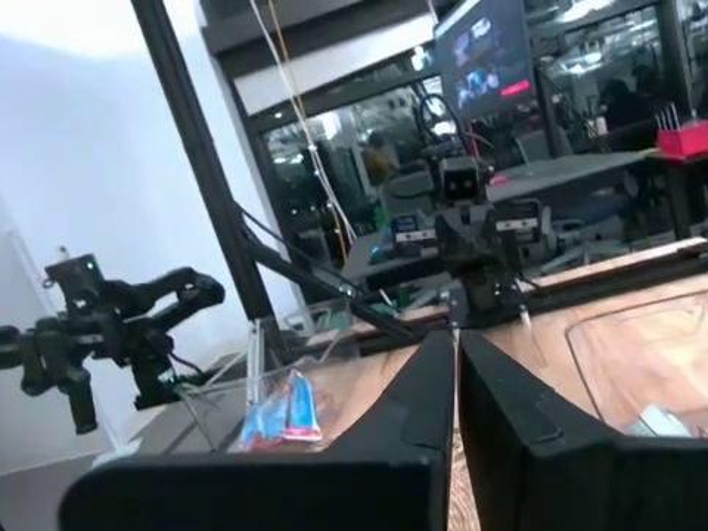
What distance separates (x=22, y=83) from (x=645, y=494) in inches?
141.07

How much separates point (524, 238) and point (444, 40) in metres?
1.139

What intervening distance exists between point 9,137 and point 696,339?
3337mm

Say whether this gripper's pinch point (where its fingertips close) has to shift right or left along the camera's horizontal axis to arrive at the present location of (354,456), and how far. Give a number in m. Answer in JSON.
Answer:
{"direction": "left", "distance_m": 0.023}

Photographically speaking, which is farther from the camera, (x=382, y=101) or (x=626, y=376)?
(x=382, y=101)

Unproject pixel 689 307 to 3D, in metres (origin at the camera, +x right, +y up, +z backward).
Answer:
(0.437, -0.055, -0.577)

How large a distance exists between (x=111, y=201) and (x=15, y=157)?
54.4 centimetres

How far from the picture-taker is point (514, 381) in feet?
0.248

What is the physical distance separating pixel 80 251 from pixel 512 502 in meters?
3.426

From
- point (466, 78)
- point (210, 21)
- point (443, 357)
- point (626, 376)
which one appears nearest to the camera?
point (443, 357)

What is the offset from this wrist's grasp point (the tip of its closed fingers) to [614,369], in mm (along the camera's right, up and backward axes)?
(266, -97, -393)

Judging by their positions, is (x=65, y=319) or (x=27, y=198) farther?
(x=27, y=198)

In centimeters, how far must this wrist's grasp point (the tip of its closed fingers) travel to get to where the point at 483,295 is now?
65.4

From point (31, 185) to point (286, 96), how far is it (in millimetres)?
1944

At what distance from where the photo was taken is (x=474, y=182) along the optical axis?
22.84 inches

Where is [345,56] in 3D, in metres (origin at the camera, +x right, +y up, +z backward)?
(-0.056, 1.716, -3.956)

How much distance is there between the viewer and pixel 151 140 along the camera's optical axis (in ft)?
11.448

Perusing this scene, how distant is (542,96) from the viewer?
107.9 cm

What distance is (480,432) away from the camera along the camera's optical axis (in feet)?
0.254

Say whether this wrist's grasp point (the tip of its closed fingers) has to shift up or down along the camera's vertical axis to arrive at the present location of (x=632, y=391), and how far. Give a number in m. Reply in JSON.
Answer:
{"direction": "down", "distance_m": 0.109}

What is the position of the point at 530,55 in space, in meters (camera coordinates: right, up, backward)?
(0.404, 0.482, -1.054)

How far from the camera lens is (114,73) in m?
3.333

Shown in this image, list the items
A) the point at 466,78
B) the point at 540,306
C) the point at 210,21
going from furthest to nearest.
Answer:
the point at 210,21
the point at 466,78
the point at 540,306

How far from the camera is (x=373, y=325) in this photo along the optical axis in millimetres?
771

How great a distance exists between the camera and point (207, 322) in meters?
3.913

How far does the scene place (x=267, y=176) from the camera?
416.5 centimetres

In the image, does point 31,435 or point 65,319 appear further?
point 31,435
